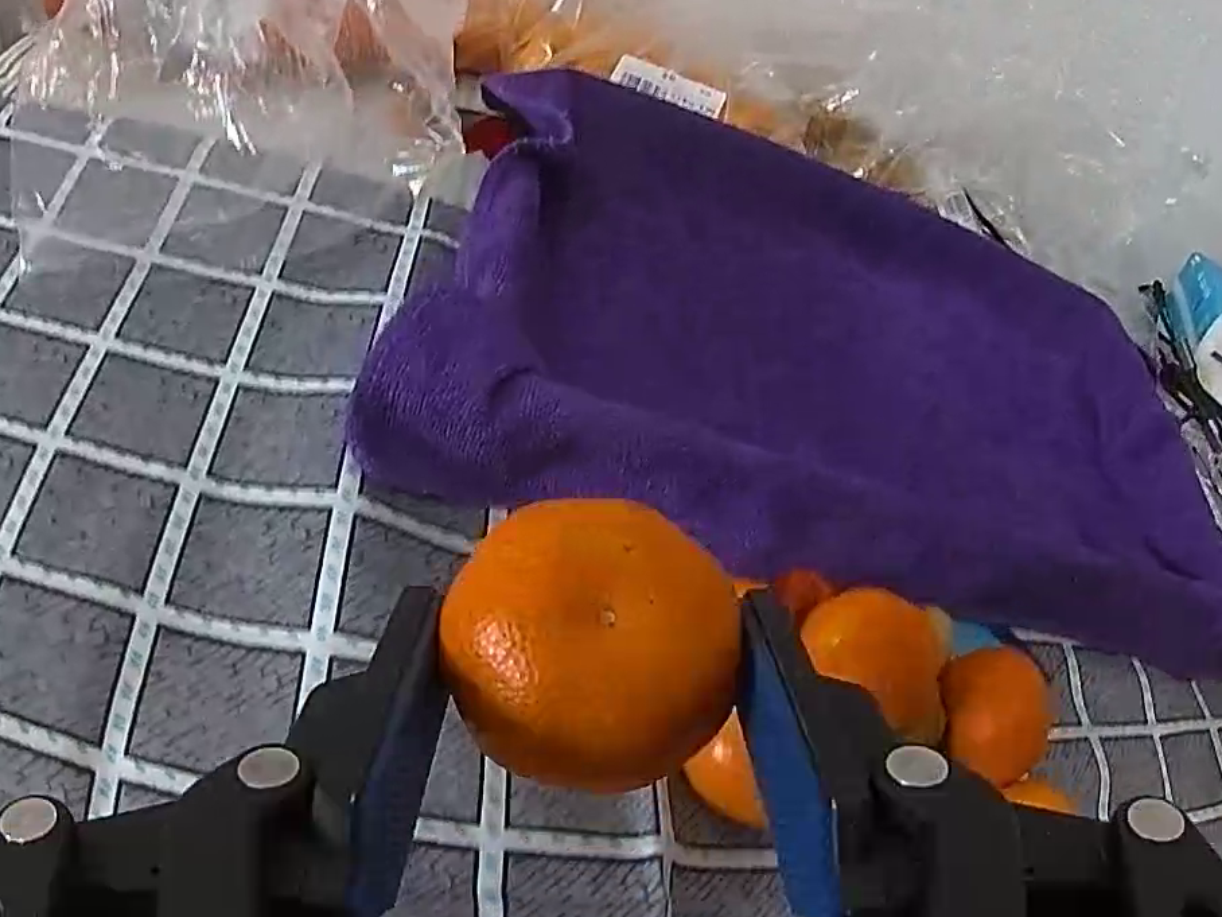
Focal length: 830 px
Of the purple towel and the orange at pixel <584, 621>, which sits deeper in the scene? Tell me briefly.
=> The purple towel, I'd say.
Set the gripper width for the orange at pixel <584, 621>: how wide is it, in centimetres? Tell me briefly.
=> That'd be about 4.0 centimetres.
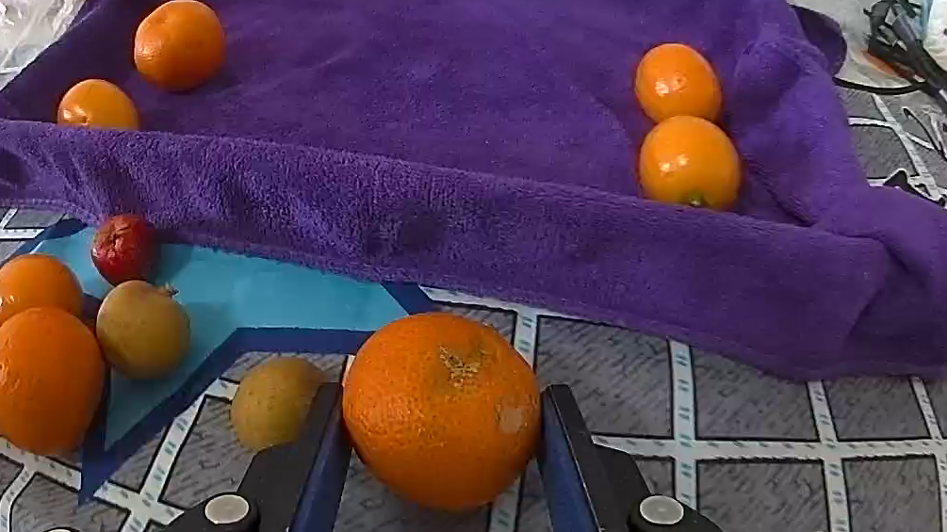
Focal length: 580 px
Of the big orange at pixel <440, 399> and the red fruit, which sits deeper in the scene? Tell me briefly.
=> The red fruit, I'd say.
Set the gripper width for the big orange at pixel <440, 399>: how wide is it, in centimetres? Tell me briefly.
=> That'd be about 3.8 centimetres.
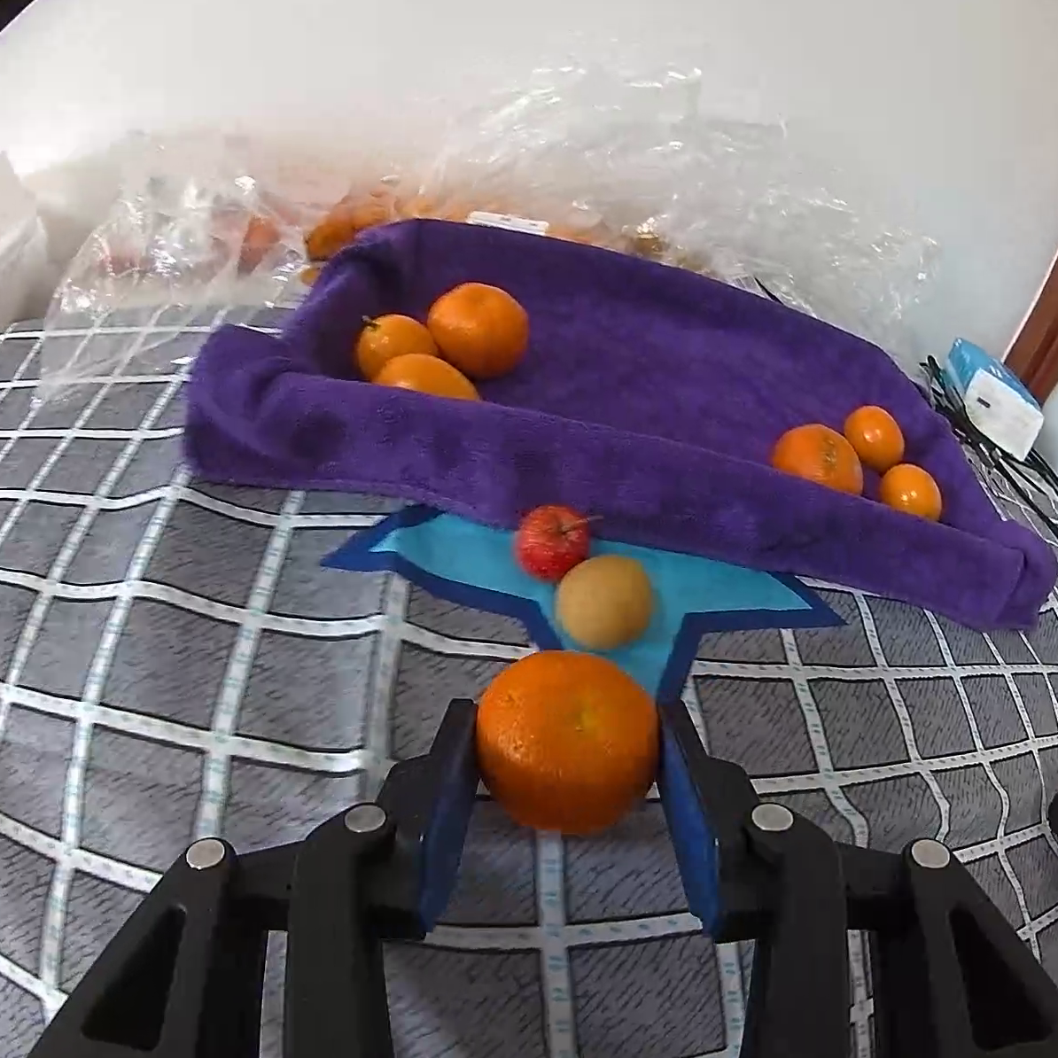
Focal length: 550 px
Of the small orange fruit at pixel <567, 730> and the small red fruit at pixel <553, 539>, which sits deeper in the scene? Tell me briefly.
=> The small red fruit, I'd say.
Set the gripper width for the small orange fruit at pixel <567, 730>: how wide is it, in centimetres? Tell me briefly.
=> That'd be about 3.7 centimetres.
